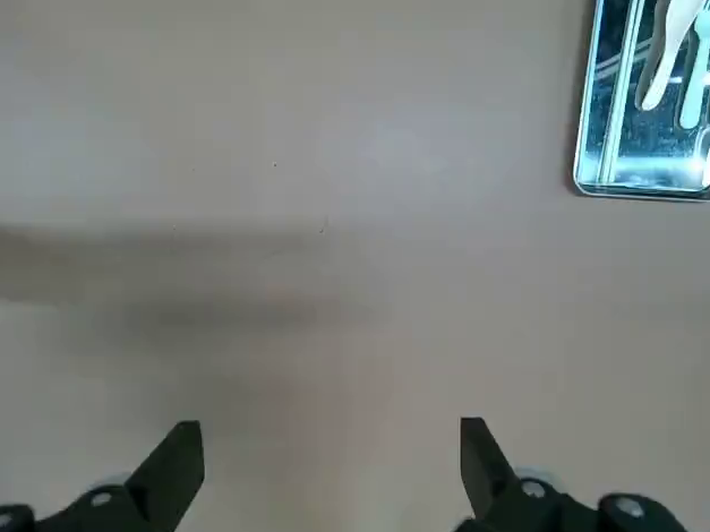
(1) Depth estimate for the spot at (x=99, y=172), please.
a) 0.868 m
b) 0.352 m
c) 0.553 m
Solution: c
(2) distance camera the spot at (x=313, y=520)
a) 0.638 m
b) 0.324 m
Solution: a
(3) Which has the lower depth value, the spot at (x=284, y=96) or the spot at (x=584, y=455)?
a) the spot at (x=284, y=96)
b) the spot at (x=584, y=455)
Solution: a
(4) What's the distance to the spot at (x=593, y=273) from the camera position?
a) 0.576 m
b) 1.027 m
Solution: a
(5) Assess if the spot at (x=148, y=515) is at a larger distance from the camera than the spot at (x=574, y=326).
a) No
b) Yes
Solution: a
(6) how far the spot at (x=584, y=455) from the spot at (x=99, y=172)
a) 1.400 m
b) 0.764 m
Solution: b
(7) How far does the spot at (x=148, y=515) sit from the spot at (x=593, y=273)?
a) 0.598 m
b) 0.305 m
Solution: a
